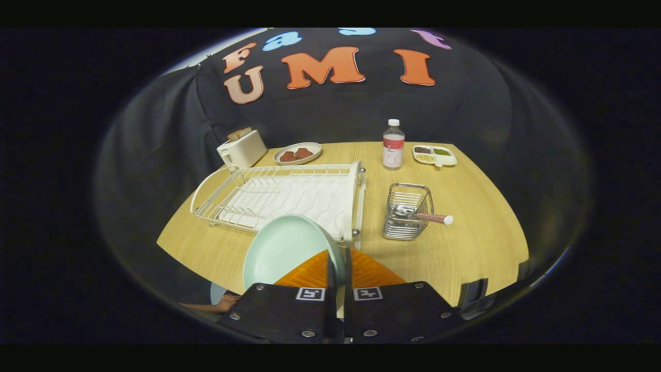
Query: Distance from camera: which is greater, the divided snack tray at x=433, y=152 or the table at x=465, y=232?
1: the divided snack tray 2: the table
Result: 1
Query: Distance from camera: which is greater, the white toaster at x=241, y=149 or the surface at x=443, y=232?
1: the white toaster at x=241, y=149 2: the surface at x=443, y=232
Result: 1
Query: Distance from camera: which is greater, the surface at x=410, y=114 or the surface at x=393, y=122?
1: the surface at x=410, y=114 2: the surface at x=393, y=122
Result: 1
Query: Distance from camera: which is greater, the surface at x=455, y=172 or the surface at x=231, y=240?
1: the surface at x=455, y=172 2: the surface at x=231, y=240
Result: 1
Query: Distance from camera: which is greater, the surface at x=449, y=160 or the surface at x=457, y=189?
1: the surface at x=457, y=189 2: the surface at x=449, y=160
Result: 2
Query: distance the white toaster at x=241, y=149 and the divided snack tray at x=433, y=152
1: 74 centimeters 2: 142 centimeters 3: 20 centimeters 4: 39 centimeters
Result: 1
